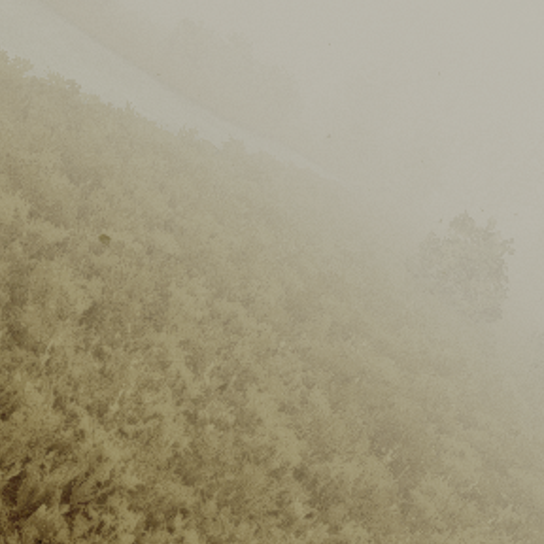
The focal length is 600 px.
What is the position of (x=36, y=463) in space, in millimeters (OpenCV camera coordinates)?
(-1665, 1346, 4065)

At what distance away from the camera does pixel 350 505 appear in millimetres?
6307

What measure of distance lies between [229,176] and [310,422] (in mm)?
9429

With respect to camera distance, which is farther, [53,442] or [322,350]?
[322,350]

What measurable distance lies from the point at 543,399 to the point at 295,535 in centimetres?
1136

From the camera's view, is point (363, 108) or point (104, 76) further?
point (363, 108)

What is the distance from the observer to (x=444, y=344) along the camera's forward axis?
14483 millimetres

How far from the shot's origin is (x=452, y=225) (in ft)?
62.1

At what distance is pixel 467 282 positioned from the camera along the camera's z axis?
1876 cm

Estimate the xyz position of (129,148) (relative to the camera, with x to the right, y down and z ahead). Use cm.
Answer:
(-309, -266, 1247)

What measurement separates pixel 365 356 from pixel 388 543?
465 centimetres

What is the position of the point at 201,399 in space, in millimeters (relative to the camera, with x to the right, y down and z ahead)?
(-826, 1395, 6696)

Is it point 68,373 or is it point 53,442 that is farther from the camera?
point 68,373

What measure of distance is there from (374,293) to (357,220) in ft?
24.1

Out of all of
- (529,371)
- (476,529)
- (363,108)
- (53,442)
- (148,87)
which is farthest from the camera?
(363,108)

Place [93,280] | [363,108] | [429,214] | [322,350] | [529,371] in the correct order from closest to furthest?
1. [93,280]
2. [322,350]
3. [529,371]
4. [429,214]
5. [363,108]

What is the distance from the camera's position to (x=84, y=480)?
4713 mm

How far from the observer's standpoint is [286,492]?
6153 mm

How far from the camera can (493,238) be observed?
1884cm

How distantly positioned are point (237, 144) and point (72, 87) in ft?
26.2
